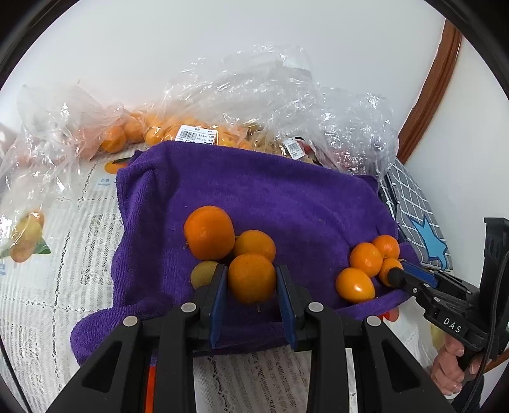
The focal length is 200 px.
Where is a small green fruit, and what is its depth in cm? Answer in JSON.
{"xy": [203, 274], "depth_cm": 12.5}
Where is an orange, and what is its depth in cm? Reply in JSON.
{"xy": [251, 277], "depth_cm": 10.7}
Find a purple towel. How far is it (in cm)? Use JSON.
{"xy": [270, 197], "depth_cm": 23.7}
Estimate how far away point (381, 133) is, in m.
0.28
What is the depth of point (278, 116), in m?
0.30
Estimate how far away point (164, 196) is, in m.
0.18
